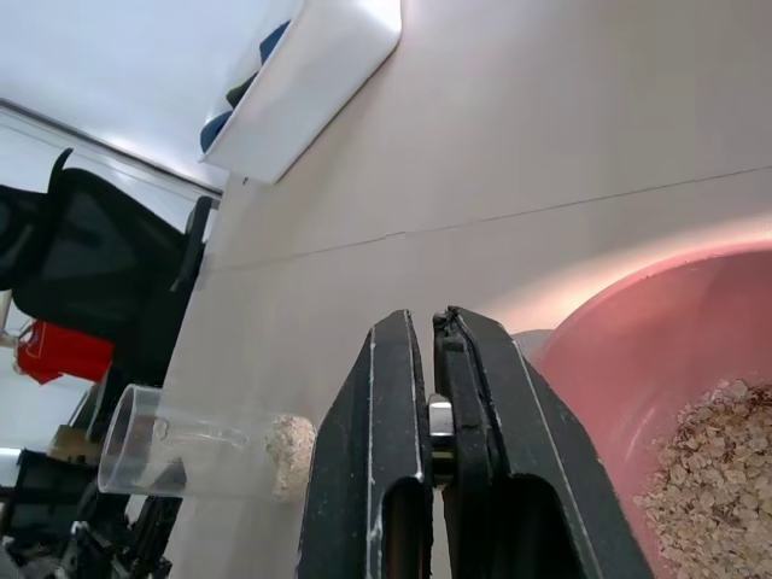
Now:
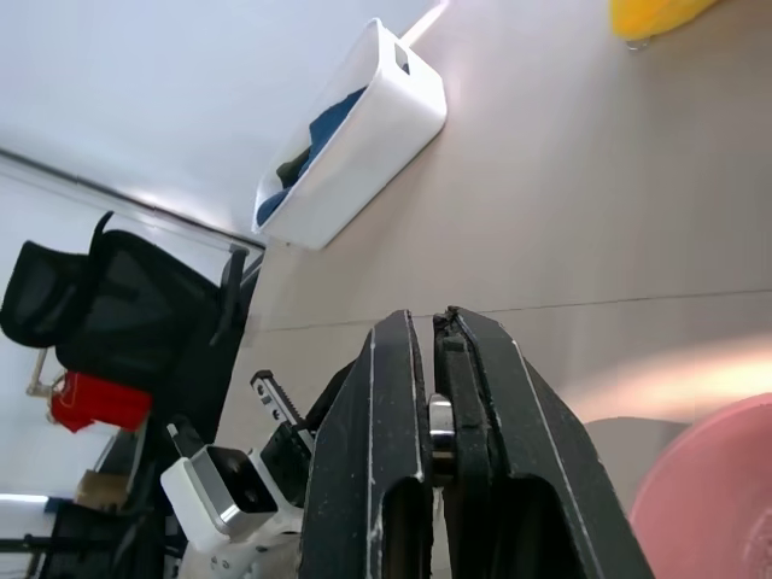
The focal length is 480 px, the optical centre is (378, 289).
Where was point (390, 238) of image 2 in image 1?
[336, 163]
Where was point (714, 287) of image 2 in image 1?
[640, 175]
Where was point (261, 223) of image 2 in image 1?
[205, 149]
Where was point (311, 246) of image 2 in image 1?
[265, 179]
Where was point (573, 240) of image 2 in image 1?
[506, 142]
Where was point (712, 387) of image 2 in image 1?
hidden
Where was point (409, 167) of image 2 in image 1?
[361, 88]
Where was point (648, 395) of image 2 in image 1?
[562, 295]
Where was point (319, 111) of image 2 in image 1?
[269, 30]
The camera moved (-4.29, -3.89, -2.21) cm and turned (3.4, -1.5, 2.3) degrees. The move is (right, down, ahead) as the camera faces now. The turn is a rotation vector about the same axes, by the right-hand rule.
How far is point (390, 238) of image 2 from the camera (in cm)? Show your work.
Same point in image 1: (336, 163)
Lens distortion: small
With the camera's turn undone = (336, 163) rotated by (-3.4, 1.5, -2.3) degrees = (345, 195)
Disparity in x = 345 - 390 = -45 px
Pixels from centre = 345 - 378 = -33 px
Depth = (focal length * move right - pixels from centre * move ahead) / disparity = (480 * (-4.29) - (-33) * (-2.21)) / (-45) = (-2059.2 - 72.93) / (-45) = -2132.13 / (-45) = 47.4 cm
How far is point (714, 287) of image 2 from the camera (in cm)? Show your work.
Same point in image 1: (640, 175)
Lens distortion: small
With the camera's turn undone = (640, 175) rotated by (-3.4, 1.5, -2.3) degrees = (649, 193)
Disparity in y = 193 - 287 = -94 px
Pixels from centre = 193 - 289 = -96 px
Depth = (focal length * move down - pixels from centre * move ahead) / disparity = (480 * (-3.89) - (-96) * (-2.21)) / (-94) = (-1867.2 - 212.16) / (-94) = -2079.36 / (-94) = 22.1 cm
